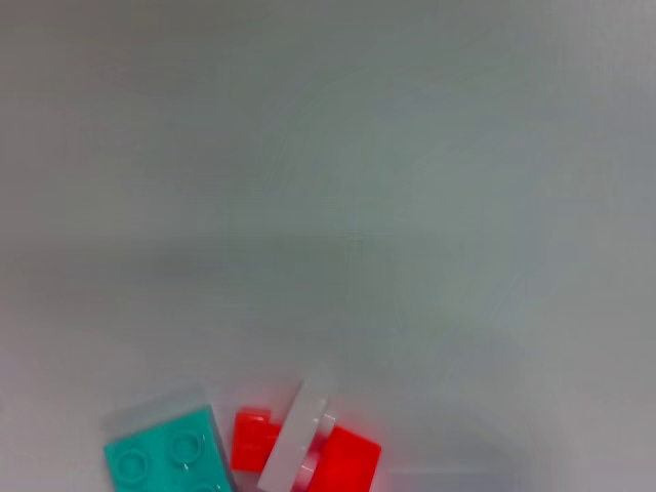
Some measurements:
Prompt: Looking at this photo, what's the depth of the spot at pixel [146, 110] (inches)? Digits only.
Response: 7.9

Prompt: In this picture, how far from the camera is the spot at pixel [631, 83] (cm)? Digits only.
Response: 20.3

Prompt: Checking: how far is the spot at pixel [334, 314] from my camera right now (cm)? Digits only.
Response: 19.4

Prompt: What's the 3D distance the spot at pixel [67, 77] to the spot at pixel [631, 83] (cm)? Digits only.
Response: 18.1

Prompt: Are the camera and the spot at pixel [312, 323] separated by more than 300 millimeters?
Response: no

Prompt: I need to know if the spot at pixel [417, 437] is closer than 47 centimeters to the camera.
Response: yes

